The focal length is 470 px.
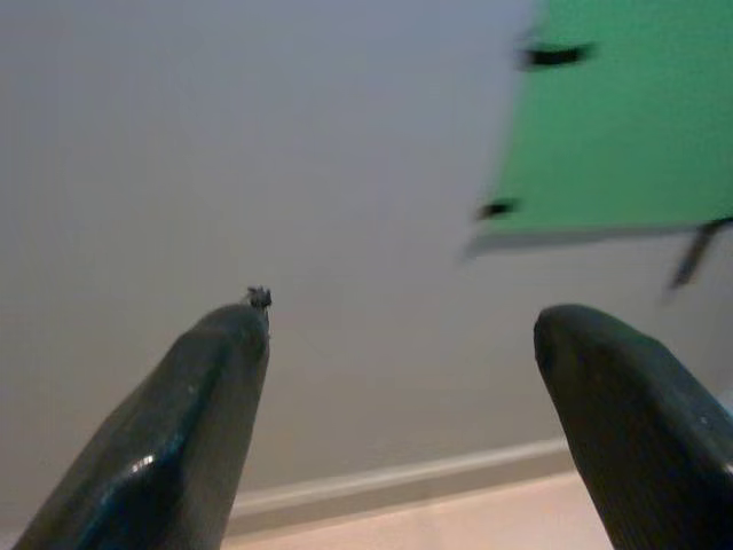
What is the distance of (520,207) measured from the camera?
0.492m

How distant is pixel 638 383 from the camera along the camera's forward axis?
6.6 centimetres

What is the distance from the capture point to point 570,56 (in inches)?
15.77

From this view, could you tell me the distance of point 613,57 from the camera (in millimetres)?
410

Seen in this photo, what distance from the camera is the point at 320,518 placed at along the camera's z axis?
0.787 metres

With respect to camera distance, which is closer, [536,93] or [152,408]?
[152,408]

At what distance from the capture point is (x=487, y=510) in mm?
847

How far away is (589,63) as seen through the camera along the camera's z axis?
1.339 feet

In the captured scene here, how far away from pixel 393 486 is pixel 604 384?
788 millimetres

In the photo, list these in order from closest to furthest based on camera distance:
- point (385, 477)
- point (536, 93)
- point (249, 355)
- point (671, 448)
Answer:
point (671, 448)
point (249, 355)
point (536, 93)
point (385, 477)

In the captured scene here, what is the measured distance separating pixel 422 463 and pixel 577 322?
772 millimetres

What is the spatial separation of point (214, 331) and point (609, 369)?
6.3 cm

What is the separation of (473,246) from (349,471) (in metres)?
0.446

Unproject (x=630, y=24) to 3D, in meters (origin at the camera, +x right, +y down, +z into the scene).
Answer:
(0.223, -0.214, 0.396)

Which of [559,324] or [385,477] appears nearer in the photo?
[559,324]

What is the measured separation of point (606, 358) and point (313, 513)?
0.806 metres

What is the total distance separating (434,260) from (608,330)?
435mm

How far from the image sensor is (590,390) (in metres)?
0.078

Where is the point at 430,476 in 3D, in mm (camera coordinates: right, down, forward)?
(105, 340, 799)

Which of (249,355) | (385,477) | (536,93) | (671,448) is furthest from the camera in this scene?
(385,477)

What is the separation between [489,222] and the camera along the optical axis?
1.629 ft

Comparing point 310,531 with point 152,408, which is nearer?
point 152,408

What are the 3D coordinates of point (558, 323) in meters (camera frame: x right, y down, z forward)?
(0.037, 0.009, 0.090)
